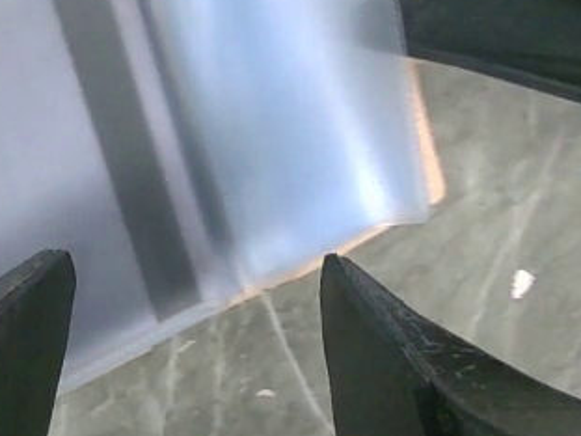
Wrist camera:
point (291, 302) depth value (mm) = 213
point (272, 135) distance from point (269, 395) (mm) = 76
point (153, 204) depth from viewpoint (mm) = 184
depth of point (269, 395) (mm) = 215
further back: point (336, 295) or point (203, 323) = point (203, 323)
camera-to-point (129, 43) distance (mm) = 173
